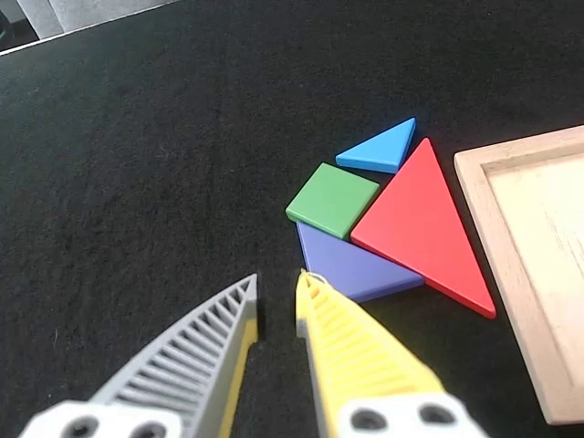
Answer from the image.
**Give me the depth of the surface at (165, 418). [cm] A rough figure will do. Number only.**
7

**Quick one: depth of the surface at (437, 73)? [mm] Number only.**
248

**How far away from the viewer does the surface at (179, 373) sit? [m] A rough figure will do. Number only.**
0.09

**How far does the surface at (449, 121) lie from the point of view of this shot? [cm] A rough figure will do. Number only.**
23

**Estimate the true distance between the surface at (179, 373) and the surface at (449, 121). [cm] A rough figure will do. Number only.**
20

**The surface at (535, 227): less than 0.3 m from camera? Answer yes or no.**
yes

